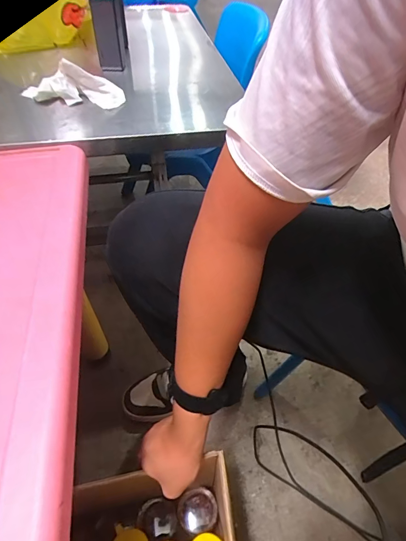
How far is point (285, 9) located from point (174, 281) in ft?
0.86

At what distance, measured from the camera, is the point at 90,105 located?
0.61 meters

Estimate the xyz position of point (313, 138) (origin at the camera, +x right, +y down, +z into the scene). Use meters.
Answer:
(0.075, -0.089, 0.226)

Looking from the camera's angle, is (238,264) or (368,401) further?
(368,401)

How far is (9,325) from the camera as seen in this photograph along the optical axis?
309 millimetres

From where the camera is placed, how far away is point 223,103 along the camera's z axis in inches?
29.67

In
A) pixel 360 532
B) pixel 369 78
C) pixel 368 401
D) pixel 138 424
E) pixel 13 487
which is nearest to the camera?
pixel 369 78

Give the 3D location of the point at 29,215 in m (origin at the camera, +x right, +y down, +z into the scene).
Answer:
(-0.220, -0.069, 0.424)

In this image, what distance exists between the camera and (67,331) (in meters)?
0.31

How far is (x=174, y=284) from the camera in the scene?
1.268 ft

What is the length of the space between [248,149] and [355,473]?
2.405ft

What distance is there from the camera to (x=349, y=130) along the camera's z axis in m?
0.22

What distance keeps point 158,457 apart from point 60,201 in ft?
1.16

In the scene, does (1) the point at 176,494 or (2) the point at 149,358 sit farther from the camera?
(2) the point at 149,358

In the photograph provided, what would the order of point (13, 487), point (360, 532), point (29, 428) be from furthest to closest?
point (360, 532), point (29, 428), point (13, 487)

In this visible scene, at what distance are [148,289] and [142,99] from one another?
45.3cm

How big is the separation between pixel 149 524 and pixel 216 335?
1.654 feet

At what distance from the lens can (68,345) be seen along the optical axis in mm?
305

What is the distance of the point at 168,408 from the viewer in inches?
29.18

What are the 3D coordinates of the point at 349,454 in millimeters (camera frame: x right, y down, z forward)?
(317, 398, 723)

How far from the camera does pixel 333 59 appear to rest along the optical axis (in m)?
0.19

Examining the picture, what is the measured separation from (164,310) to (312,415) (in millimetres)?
547
